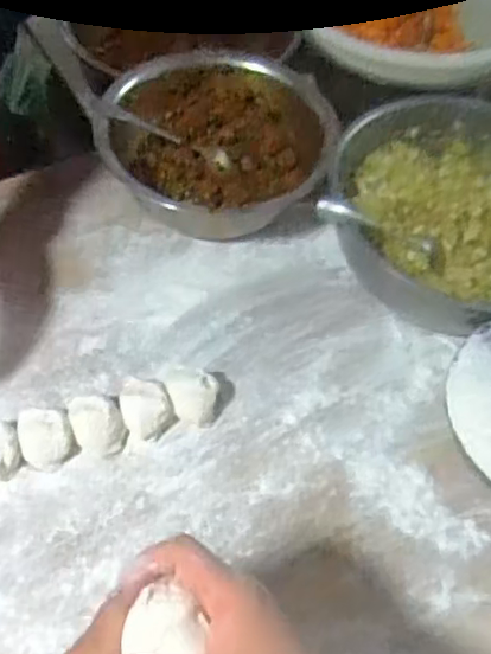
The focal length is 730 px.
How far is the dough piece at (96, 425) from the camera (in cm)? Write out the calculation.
Edges: (96, 395), (96, 456)
Physical size ≈ 5.5 cm
Size in pixels = 456 − 395 = 61 px
Depth = focal length × physical size / size in pixels = 730 × 5.5 / 61 = 65.8 cm
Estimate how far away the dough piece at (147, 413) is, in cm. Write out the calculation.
Edges: (146, 379), (146, 440)
Physical size ≈ 5.6 cm
Size in pixels = 440 − 379 = 61 px
Depth = focal length × physical size / size in pixels = 730 × 5.6 / 61 = 67.0 cm
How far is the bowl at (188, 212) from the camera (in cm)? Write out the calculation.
Edges: (92, 132), (340, 132)
Physical size ≈ 28.1 cm
Size in pixels = 340 − 92 = 248 px
Depth = focal length × physical size / size in pixels = 730 × 28.1 / 248 = 82.7 cm
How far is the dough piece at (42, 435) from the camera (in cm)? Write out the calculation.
Edges: (45, 408), (45, 470)
Physical size ≈ 5.5 cm
Size in pixels = 470 − 408 = 62 px
Depth = focal length × physical size / size in pixels = 730 × 5.5 / 62 = 64.8 cm
